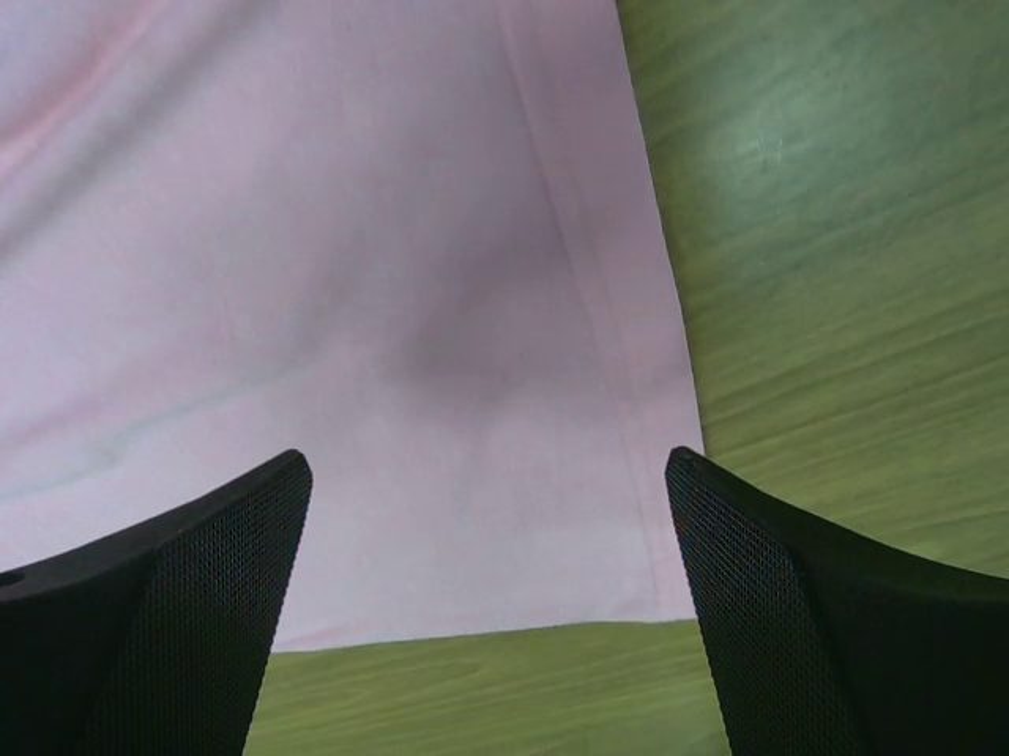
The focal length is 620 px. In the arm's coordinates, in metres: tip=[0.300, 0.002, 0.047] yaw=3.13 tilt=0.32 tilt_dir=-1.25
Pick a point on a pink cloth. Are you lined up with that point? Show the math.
Pink cloth: pixel (352, 232)
Spot straight below the gripper: (500, 383)
Gap right in the image ≈ -0.037 m
Gap up in the image ≈ 0.045 m
Image right, in the arm's axes = (cos(yaw), sin(yaw)) = (cos(3.13), sin(3.13)) = (-1.000, 0.012)
Image up, in the arm's axes = (-sin(yaw), cos(yaw)) = (-0.012, -1.000)
Move = gap right · image right + gap up · image up = -0.037 · (-1.000, 0.012) + 0.045 · (-0.012, -1.000) = (0.036, -0.045) m
Goal = tip + move = (0.300, 0.002) + (0.036, -0.045) = (0.336, -0.043) m
Length of the move = √(0.036² + (-0.045)²) = 0.058 m
Lined up (within 0.02 m)? 0.058 ≥ 0.02, so no
